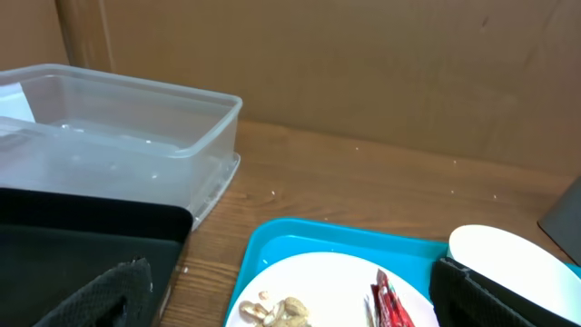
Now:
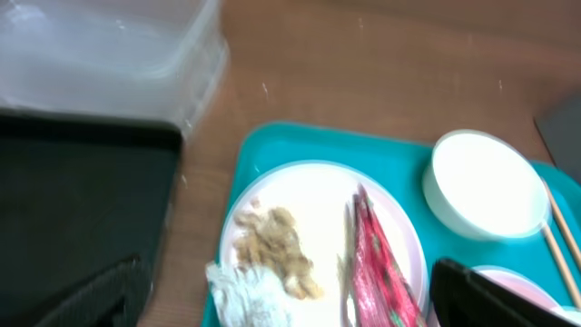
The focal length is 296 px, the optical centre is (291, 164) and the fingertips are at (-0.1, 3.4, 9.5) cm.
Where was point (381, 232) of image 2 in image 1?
[409, 321]
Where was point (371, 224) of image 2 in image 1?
[397, 312]
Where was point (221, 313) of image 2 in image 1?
out of view
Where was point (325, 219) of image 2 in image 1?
[343, 311]
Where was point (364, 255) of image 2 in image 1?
out of view
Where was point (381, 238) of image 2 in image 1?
[410, 325]
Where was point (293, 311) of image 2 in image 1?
out of view
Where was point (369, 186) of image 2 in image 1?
[388, 274]
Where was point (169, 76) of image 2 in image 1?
[191, 158]
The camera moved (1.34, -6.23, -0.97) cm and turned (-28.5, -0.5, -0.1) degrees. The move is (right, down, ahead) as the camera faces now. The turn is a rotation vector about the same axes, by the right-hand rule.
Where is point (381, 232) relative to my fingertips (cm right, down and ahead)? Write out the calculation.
In image 1: (409, 321)
Lens distortion: small
With the camera's turn undone = (409, 321) rotated by (28.5, 0.5, 0.1) degrees = (398, 162)
Shift in y = 162 - 232 = -70 px
Pixels from centre = 162 - 164 = -2 px
Depth = (focal length * move down - pixels from centre * move ahead) / shift = (296 * (-6.23) - (-2) * (-0.97)) / (-70) = (-1844.08 - 1.94) / (-70) = -1846.02 / (-70) = 26.4 cm
Right of the camera = (x - centre x) * depth / focal length = (381 - 291) * 26.4 / 296 = 8.0 cm
Down from the camera = (y - centre y) * depth / focal length = (232 - 164) * 26.4 / 296 = 6.1 cm
From the fingertips = (right, down, depth) - fingertips = (8.0, 6.1, 26.4) - (-0.1, 3.4, 9.5) = (8.1, 2.7, 16.9) cm
Between the fingers? no
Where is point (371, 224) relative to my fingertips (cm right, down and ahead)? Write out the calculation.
In image 1: (397, 312)
Lens distortion: small
With the camera's turn undone = (397, 312) rotated by (28.5, 0.5, 0.1) degrees = (389, 154)
Shift in y = 154 - 224 = -70 px
Pixels from centre = 154 - 164 = -10 px
Depth = (focal length * move down - pixels from centre * move ahead) / shift = (296 * (-6.23) - (-10) * (-0.97)) / (-70) = (-1844.08 - 9.7) / (-70) = -1853.78 / (-70) = 26.5 cm
Right of the camera = (x - centre x) * depth / focal length = (371 - 291) * 26.5 / 296 = 7.2 cm
Down from the camera = (y - centre y) * depth / focal length = (224 - 164) * 26.5 / 296 = 5.4 cm
From the fingertips = (right, down, depth) - fingertips = (7.2, 5.4, 26.5) - (-0.1, 3.4, 9.5) = (7.3, 2.0, 17.0) cm
Between the fingers? no
